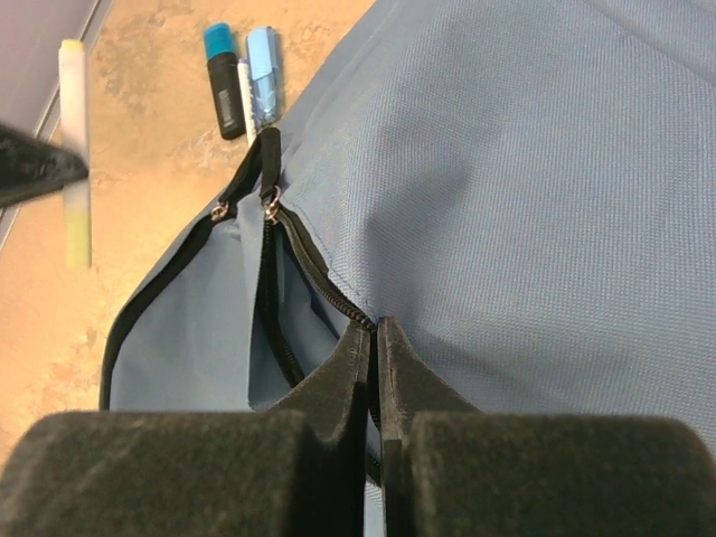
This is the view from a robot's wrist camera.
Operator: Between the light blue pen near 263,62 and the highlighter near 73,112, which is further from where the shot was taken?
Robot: That would be the light blue pen.
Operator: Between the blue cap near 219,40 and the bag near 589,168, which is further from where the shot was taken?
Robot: That would be the blue cap.
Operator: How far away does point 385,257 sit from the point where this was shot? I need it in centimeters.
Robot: Estimated at 15.8 centimeters.
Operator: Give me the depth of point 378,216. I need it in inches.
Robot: 6.3 inches, roughly.
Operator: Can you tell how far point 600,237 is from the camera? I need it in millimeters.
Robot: 152 millimeters.
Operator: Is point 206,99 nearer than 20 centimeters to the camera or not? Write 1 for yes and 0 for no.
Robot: 0
